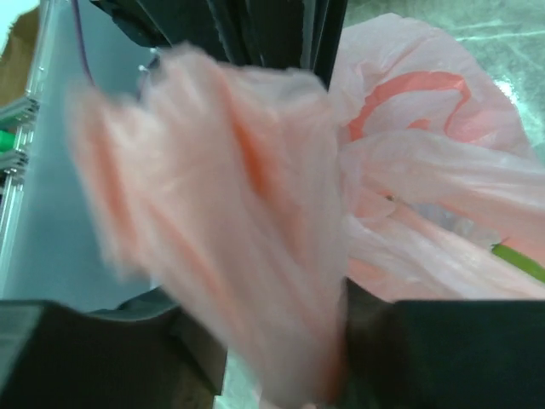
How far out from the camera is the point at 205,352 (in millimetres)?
94

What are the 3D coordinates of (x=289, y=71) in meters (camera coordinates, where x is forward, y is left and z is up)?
(0.083, -0.003, 0.032)

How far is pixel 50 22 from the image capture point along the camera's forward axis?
778 millimetres

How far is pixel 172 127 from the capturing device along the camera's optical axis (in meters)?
0.07

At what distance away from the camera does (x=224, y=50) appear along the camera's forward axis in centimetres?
7.2

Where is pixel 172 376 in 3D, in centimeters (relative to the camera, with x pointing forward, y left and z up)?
(6.7, 2.1, -3.5)

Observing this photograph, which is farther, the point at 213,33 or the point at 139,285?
the point at 139,285

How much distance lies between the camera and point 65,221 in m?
0.56

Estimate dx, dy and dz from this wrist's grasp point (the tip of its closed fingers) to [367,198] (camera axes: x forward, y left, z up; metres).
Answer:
(0.037, -0.055, 0.021)

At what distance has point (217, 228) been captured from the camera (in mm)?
70

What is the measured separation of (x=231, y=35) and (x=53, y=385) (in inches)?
2.57

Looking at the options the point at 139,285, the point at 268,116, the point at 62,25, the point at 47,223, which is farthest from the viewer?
the point at 62,25

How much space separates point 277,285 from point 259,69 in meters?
0.05

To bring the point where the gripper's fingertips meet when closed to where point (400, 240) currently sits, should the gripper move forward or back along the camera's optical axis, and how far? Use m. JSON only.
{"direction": "forward", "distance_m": 0.039}

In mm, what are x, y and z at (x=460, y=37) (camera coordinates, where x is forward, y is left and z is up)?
(296, -162, 147)

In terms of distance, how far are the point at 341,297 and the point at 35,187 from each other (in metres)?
0.74

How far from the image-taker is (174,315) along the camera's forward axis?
70 millimetres

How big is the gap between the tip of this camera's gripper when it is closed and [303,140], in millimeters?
76

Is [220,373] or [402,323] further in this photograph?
[220,373]

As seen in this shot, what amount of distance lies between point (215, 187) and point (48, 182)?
0.69 meters

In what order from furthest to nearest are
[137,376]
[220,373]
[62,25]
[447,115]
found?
[62,25] > [447,115] > [220,373] > [137,376]

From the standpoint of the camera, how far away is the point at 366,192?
186mm

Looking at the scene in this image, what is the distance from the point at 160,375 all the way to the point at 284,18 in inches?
2.95

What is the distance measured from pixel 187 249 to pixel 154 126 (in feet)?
0.09

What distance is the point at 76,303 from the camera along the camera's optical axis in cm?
49.5

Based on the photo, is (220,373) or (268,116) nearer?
(268,116)

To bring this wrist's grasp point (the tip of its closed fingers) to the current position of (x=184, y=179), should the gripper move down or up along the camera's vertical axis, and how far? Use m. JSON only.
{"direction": "up", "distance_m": 0.023}
